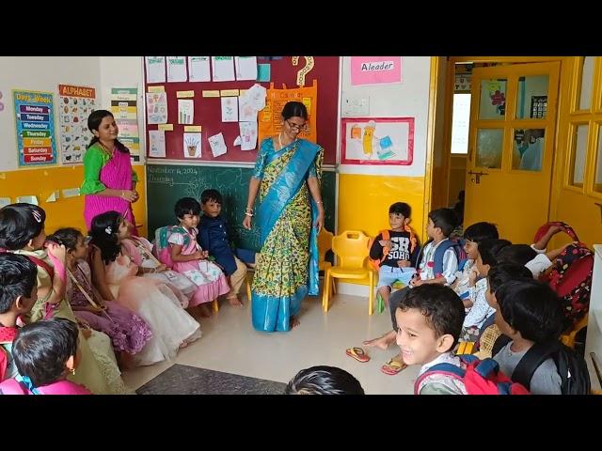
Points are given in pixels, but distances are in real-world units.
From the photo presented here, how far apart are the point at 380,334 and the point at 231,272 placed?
1230 mm

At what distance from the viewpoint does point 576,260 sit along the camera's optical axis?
8.32 ft

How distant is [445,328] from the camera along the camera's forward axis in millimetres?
1431

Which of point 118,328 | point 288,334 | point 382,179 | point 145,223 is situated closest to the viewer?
point 118,328

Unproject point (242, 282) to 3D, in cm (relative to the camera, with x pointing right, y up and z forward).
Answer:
(-45, -44, 414)

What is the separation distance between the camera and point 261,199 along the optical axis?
346 cm

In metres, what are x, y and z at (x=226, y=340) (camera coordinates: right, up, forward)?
(-0.46, -0.71, 3.29)

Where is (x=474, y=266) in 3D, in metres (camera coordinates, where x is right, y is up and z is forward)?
(0.93, -0.22, 2.88)

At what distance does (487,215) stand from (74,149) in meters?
3.78

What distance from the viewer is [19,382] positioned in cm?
141

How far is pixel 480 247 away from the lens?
2.69 m

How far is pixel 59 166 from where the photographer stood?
4.23 m

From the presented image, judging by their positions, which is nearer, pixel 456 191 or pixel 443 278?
pixel 443 278

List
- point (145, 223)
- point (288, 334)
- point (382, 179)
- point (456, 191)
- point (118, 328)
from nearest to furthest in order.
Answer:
point (118, 328) → point (288, 334) → point (382, 179) → point (145, 223) → point (456, 191)

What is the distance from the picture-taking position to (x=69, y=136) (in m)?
4.30

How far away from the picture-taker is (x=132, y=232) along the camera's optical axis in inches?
141

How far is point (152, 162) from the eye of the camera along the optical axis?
15.7 ft

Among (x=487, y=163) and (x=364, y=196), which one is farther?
(x=487, y=163)

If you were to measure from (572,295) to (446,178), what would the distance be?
2994 millimetres

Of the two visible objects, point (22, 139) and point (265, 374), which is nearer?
point (265, 374)

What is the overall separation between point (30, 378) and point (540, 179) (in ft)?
14.9

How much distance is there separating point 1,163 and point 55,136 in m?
0.56

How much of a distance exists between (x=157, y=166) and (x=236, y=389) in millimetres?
2717
